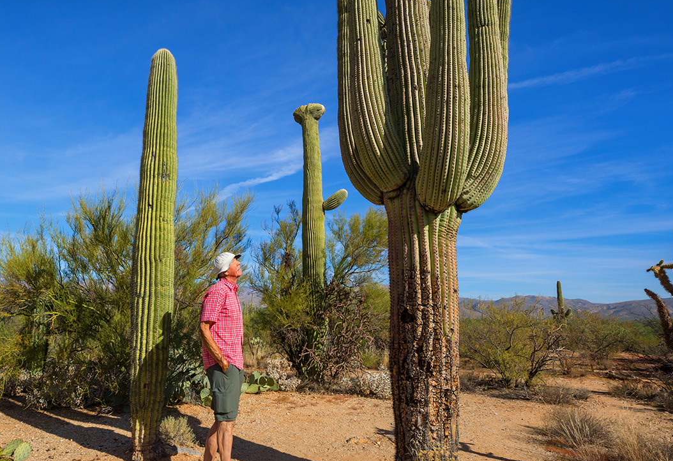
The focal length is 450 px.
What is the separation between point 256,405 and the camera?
296 inches

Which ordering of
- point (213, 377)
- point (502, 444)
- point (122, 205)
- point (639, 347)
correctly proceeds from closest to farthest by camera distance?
point (213, 377)
point (502, 444)
point (122, 205)
point (639, 347)

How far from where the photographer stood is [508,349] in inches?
414

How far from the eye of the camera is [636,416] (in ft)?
26.6

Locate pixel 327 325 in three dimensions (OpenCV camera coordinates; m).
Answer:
(-0.22, 2.01, 9.46)

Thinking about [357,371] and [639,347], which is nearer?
[357,371]

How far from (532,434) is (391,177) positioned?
481 centimetres

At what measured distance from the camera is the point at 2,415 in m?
5.99

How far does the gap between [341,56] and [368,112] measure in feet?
2.84

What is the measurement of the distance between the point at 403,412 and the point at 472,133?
252 cm

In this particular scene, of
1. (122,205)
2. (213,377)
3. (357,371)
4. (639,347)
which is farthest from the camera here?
(639,347)

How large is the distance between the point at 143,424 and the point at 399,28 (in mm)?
4893

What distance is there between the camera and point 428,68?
4.20 m

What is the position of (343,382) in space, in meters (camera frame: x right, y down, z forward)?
(0.12, 3.19, 9.41)

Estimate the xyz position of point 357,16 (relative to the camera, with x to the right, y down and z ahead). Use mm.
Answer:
(193, -2167, 4649)

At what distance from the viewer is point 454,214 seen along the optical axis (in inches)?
164

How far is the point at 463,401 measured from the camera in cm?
863

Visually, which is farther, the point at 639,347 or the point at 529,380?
the point at 639,347

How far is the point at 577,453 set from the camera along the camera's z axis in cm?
564

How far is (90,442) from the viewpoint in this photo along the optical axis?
16.7ft

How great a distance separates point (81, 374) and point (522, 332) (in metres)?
9.57

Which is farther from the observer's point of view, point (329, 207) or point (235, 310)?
point (329, 207)

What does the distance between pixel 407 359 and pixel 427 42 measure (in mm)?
3010
